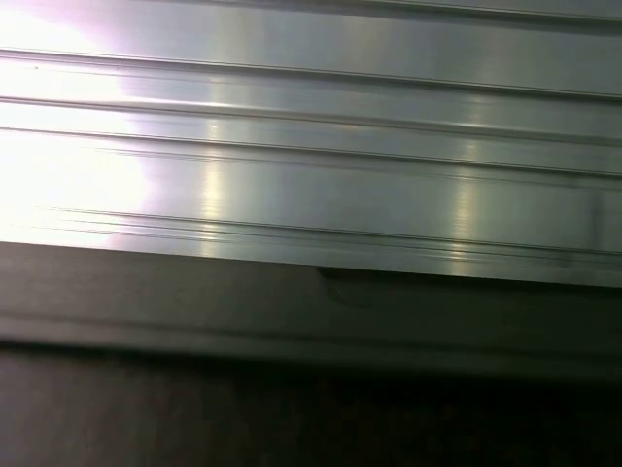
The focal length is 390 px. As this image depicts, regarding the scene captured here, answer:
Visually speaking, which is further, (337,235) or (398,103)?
(337,235)

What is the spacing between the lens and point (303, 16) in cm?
19.3

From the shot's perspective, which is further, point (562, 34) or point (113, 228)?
point (113, 228)

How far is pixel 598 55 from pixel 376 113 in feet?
0.370

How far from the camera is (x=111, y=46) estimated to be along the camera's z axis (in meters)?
0.195

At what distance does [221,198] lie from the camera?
21.3 cm

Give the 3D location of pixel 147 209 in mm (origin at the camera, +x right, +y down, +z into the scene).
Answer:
(-91, -16, 214)

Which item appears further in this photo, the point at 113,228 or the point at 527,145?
the point at 113,228

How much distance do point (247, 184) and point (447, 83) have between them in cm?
11.5

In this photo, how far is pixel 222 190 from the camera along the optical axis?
0.697ft

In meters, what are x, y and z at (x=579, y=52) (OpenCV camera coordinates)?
(0.134, -0.093, 0.189)

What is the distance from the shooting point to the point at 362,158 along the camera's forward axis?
8.17 inches

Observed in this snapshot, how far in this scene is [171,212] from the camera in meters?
0.215

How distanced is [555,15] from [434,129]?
80mm

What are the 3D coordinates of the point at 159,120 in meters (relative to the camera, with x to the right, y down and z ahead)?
(-0.078, -0.062, 0.200)

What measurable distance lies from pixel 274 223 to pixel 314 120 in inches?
2.33

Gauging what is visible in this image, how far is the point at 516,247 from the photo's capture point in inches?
8.80

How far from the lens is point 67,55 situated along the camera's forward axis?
0.643ft

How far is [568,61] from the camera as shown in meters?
0.189

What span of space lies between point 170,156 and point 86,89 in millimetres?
52

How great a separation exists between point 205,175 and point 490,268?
172mm
